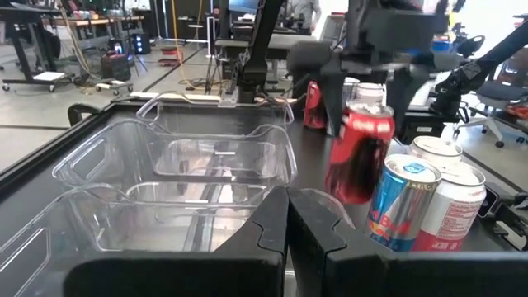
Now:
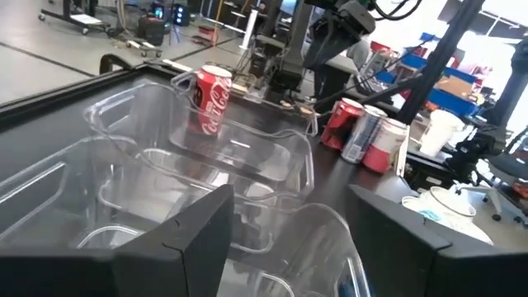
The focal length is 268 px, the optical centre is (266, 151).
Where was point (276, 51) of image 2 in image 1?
[239, 51]
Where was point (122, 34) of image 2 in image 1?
[89, 79]
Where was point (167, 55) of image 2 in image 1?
[138, 87]
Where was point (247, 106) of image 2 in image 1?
[224, 114]
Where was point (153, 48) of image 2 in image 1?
[122, 84]
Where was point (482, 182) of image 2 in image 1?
[476, 115]
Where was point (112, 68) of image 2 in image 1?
[82, 116]
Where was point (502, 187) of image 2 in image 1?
[497, 114]
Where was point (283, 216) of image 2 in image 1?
hidden
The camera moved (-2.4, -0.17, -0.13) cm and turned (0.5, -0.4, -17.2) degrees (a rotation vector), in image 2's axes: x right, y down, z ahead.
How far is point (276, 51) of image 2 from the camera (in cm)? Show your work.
In image 1: (239, 51)
Lens distortion: small
With the camera's turn undone = (239, 51) rotated by (-0.5, 0.4, 17.2) degrees = (271, 50)
Shift in x = 271 - 276 = -5 px, too small to triangulate
Depth ≈ 116.5 cm
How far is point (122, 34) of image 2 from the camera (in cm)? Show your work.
In image 1: (89, 79)
Lens distortion: small
With the camera's turn undone = (89, 79) rotated by (-0.5, 0.4, 17.2) degrees = (121, 33)
Shift in x = 121 - 122 = -1 px, too small to triangulate
Depth ≈ 367.5 cm
